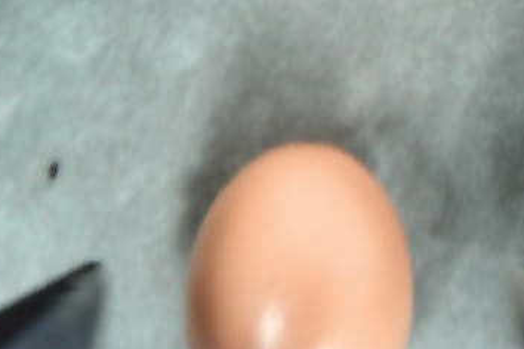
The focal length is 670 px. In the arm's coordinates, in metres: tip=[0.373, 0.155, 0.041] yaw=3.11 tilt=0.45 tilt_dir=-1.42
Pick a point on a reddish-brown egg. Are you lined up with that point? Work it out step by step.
Reddish-brown egg: pixel (298, 302)
Where the gripper would land: (326, 310)
Gap right in the image: about -0.005 m
Gap up in the image: about 0.003 m
Image right, in the arm's axes = (cos(yaw), sin(yaw)) = (cos(3.11), sin(3.11)) = (-1.000, 0.032)
Image up, in the arm's axes = (-sin(yaw), cos(yaw)) = (-0.032, -1.000)
Move = gap right * image right + gap up * image up = -0.005 * (-1.000, 0.032) + 0.003 * (-0.032, -1.000) = (0.005, -0.003) m
Target = tip + move = (0.373, 0.155) + (0.005, -0.003) = (0.378, 0.152) m
Length of the move = sqrt(0.005^2 + (-0.003)^2) = 0.006 m
Lined up (within 0.02 m)? 0.006 < 0.02, so yes
